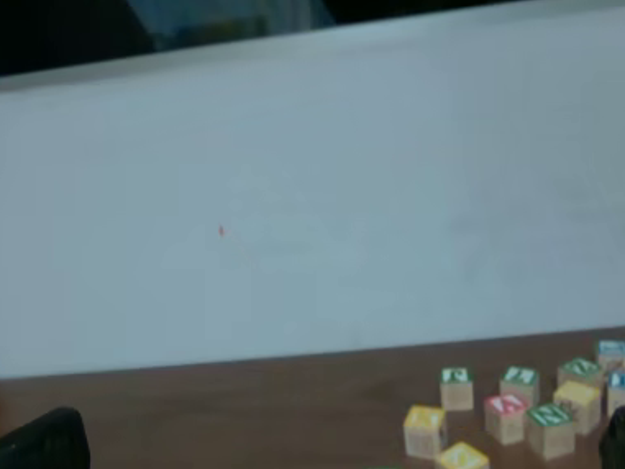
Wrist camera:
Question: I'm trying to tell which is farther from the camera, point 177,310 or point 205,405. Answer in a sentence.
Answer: That's point 177,310.

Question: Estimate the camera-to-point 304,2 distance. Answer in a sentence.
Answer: I'd say 60.4 centimeters.

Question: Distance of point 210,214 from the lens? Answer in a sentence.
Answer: I'd say 63.6 centimeters.

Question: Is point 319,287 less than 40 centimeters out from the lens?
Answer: no

